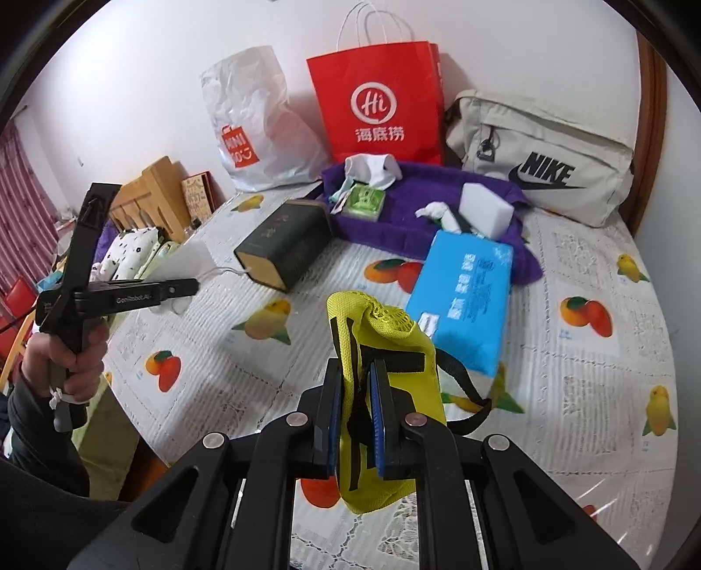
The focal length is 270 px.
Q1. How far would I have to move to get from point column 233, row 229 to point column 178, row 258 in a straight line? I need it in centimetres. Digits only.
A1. 26.9

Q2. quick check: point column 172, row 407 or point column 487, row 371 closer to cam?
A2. point column 487, row 371

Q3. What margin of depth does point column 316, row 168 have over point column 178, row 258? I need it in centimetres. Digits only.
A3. 29.2

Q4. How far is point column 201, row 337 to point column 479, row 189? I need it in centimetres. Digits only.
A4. 42.7

